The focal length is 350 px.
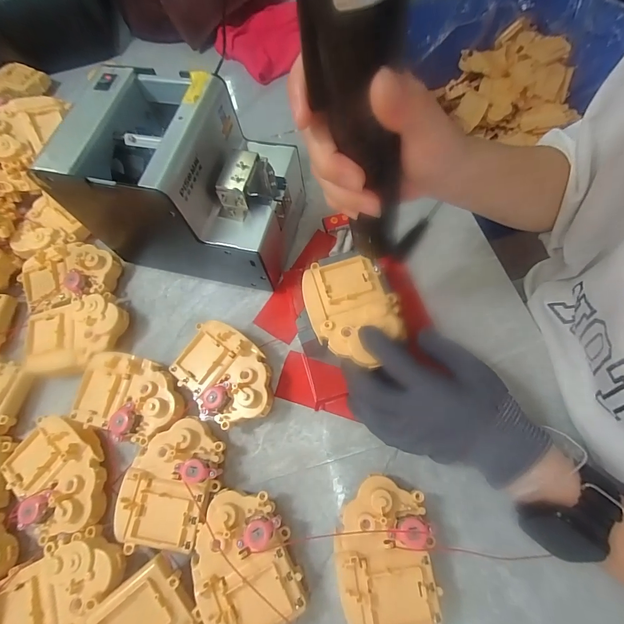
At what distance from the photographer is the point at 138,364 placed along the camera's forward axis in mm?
327

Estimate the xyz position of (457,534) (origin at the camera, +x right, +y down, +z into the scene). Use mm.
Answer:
(115, 176, 279)

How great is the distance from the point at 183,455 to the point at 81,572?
10.5 cm

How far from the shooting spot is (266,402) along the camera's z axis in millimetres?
308

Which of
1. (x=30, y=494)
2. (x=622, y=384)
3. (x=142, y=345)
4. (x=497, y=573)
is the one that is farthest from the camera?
(x=142, y=345)

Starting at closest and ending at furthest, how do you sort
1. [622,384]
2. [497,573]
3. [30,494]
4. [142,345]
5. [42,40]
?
[622,384] < [497,573] < [30,494] < [142,345] < [42,40]

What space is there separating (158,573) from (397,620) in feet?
0.562

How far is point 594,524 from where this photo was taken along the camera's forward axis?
224 mm

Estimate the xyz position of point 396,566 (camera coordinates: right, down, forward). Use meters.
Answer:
(0.059, 0.179, 0.249)

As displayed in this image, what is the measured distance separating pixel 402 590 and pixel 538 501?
11.3cm

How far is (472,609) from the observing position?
259 mm

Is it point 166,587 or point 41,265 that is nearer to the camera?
point 166,587

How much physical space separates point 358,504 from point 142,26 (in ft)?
2.407

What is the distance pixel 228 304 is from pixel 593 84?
743mm

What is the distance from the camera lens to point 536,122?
0.623 m

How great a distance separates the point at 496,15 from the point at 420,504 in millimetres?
850

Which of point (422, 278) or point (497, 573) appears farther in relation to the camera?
point (422, 278)

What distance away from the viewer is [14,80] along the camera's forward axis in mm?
520

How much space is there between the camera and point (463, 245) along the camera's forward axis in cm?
37.4

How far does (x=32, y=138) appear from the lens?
1.356 feet

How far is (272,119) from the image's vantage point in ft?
1.567

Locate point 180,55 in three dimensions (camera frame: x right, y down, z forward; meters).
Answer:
(-0.204, -0.398, 0.547)
